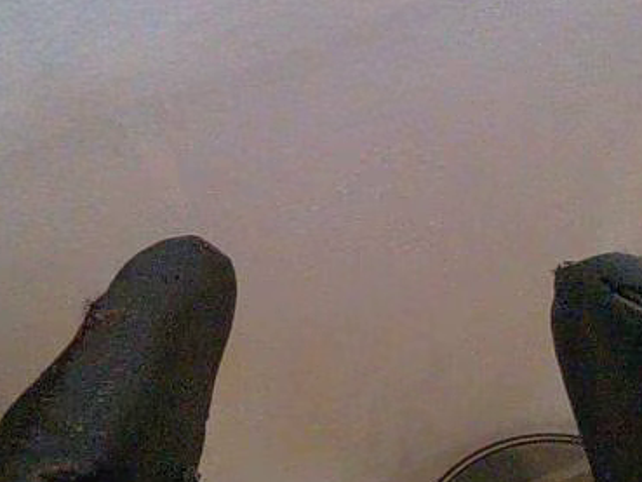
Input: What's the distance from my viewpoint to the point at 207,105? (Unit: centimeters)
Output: Roughly 28 centimeters
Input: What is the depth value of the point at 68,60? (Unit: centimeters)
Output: Roughly 25 centimeters
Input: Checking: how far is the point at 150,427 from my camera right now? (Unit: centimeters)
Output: Roughly 7 centimeters
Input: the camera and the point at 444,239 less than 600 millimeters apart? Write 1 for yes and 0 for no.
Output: 1
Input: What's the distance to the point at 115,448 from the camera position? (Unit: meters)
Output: Roughly 0.06 meters
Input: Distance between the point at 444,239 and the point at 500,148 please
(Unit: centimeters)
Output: Roughly 6 centimeters
